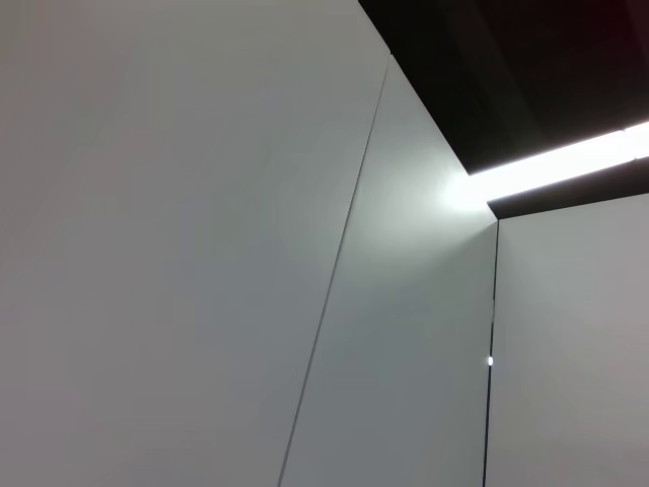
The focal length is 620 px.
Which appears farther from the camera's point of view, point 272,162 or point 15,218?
point 272,162

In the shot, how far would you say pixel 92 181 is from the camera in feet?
1.45

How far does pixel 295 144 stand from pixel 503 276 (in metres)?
0.63

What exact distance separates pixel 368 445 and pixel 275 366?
0.582 feet

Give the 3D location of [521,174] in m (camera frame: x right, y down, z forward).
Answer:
(0.860, -0.305, 2.621)

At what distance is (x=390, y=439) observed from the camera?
0.71 meters

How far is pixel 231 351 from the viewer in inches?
20.46

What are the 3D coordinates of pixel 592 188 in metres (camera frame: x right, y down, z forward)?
(1.249, -0.264, 2.833)

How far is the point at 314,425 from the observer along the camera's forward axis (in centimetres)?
59.5

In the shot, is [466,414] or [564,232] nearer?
[466,414]

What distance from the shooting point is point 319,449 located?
1.954 feet

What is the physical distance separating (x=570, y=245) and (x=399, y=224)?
1.403 ft

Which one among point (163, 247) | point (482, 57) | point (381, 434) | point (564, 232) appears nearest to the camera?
point (163, 247)

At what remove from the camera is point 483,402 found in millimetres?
970

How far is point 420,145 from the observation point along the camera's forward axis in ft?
2.98

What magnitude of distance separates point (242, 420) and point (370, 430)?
0.672ft

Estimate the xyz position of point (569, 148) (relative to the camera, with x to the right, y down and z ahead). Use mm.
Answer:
(988, -384, 2447)

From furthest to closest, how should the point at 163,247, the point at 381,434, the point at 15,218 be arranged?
1. the point at 381,434
2. the point at 163,247
3. the point at 15,218

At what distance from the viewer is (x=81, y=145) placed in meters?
0.44

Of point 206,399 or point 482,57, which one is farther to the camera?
point 482,57

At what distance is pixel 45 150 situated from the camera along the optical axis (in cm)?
42.0

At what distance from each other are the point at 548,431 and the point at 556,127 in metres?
2.01

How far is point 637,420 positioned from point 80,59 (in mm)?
811
